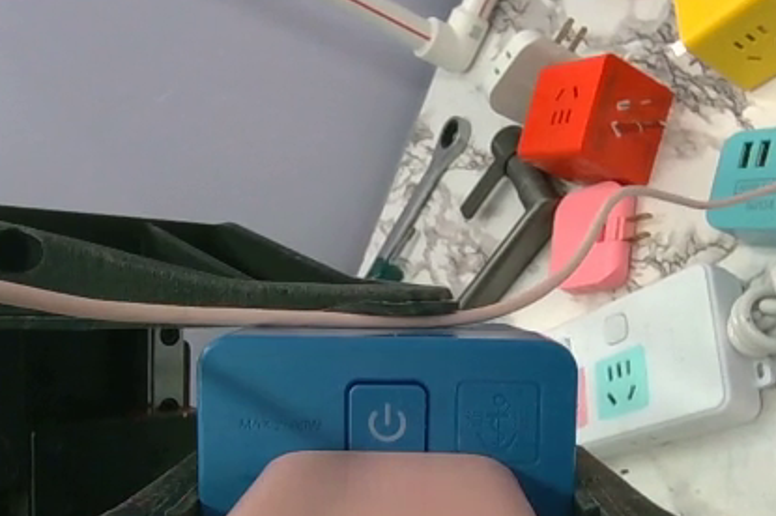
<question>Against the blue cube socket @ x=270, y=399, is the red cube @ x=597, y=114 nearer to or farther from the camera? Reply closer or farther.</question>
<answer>farther</answer>
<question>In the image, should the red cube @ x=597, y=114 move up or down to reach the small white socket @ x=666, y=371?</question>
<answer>down</answer>
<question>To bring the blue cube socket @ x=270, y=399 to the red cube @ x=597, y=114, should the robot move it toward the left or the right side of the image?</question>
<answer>right</answer>
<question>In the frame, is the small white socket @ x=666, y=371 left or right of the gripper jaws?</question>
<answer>right</answer>
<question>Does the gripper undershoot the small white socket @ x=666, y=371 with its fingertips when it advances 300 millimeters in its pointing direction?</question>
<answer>No.</answer>
